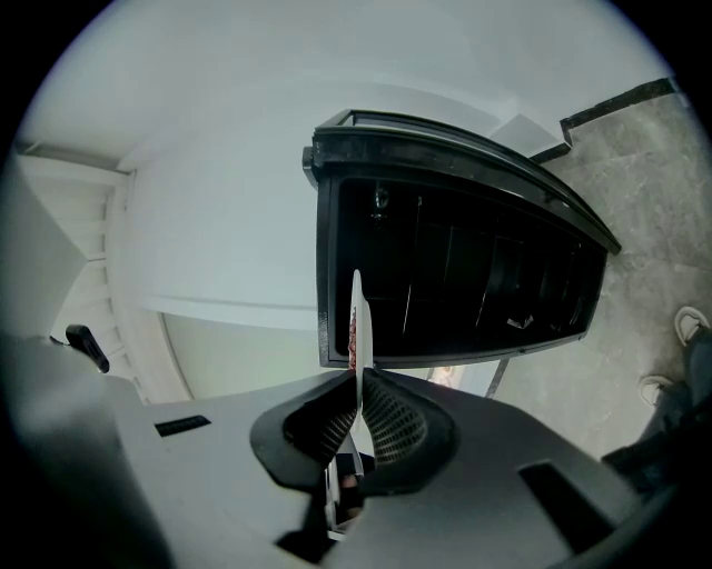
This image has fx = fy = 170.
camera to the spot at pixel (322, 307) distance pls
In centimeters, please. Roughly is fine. 32 cm.
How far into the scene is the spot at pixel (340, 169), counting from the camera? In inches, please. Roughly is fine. 10 in from the camera.
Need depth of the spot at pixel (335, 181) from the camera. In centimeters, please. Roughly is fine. Depth: 26 cm.
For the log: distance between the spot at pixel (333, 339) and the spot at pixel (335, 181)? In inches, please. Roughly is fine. Straight line: 12 in.
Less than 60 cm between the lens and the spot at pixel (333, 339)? Yes.
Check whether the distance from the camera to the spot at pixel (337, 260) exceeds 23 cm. Yes.
